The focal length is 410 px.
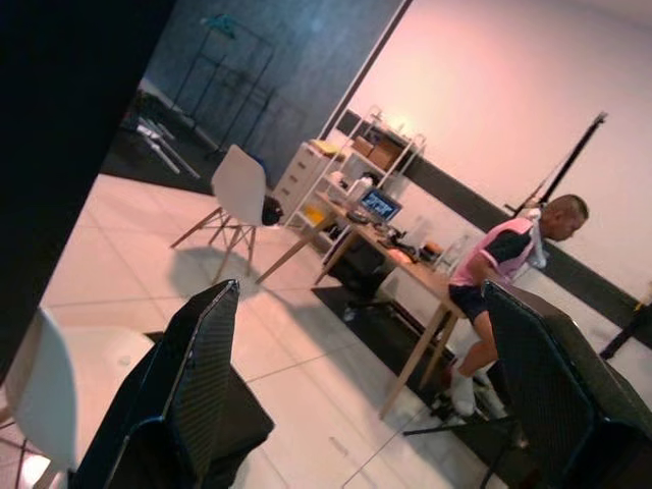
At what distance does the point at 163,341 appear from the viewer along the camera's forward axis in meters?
0.080

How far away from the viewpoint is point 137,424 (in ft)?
0.216

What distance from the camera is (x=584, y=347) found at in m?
0.077

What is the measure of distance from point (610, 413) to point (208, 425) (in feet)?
0.234

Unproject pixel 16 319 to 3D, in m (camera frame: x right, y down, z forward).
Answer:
(-0.432, 0.106, 0.584)

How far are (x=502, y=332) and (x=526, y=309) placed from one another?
0.046ft

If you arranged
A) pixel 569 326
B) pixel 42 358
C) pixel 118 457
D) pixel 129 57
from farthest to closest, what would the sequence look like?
1. pixel 42 358
2. pixel 129 57
3. pixel 569 326
4. pixel 118 457

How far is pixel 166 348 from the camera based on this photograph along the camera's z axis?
77 mm

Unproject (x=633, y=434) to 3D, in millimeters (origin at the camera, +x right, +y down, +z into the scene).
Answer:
(47, 29, 64)

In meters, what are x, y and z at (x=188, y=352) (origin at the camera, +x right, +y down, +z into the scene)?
(-0.025, 0.020, 0.077)

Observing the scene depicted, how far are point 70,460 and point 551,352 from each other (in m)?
0.870

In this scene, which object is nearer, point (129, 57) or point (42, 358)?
point (129, 57)

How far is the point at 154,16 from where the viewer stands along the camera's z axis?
47.0 centimetres

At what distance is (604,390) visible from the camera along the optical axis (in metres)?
0.069

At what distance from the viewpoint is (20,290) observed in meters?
0.558

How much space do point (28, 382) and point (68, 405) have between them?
0.239ft

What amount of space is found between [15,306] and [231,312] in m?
0.613

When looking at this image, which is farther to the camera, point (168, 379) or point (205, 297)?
point (205, 297)

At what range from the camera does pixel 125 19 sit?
0.447 metres

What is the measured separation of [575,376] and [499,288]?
3.5 centimetres

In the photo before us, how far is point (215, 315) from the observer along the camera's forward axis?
3.54 inches

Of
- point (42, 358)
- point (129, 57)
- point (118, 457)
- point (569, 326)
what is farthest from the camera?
point (42, 358)

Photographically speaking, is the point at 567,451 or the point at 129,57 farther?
the point at 129,57
